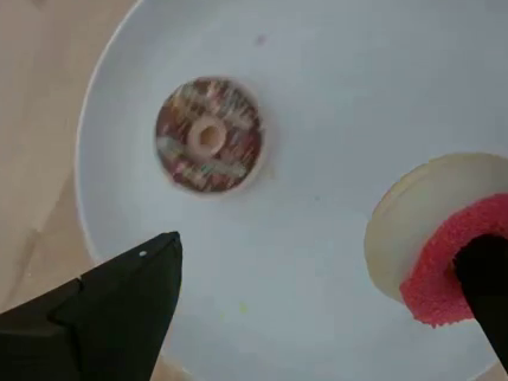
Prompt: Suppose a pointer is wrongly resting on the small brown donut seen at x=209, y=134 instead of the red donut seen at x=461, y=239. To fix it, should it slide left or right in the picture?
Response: right

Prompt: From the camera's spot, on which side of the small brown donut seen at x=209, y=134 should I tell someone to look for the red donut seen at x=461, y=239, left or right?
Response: right

